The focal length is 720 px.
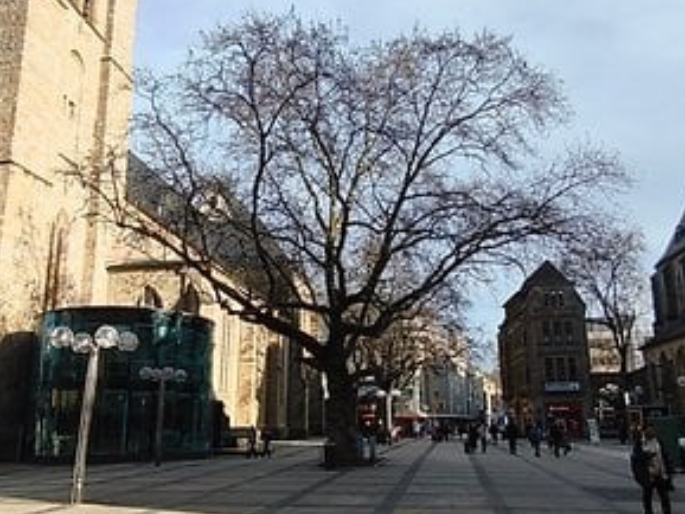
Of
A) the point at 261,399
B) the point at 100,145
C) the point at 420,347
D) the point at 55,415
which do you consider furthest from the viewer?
the point at 261,399

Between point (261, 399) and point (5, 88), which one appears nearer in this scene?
point (5, 88)

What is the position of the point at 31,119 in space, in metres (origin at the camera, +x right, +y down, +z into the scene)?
(-13.61, -6.01, 31.74)

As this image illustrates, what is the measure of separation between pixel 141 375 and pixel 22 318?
230 inches

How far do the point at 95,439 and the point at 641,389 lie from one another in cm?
4317

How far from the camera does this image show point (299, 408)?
210 ft

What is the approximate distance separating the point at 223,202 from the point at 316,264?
3.89 m

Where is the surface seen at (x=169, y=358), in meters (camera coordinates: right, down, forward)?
(-7.66, 4.52, 31.80)

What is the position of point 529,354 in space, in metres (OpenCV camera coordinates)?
(18.39, 9.59, 70.84)

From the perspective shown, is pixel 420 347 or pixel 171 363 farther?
pixel 420 347

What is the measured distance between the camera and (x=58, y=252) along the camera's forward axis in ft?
112

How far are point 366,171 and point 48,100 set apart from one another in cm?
1776

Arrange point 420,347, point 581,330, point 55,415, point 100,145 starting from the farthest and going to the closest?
point 581,330
point 420,347
point 100,145
point 55,415

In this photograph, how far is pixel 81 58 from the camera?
36985mm

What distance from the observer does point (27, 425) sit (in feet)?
98.9

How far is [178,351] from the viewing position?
32.2 meters

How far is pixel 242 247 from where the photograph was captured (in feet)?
84.9

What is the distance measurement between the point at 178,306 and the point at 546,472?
2311 centimetres

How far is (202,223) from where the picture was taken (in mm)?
24161

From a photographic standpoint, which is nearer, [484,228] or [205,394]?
[484,228]

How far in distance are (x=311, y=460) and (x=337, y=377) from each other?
7.17 m

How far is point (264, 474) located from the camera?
22.1m

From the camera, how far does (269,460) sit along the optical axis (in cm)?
3013
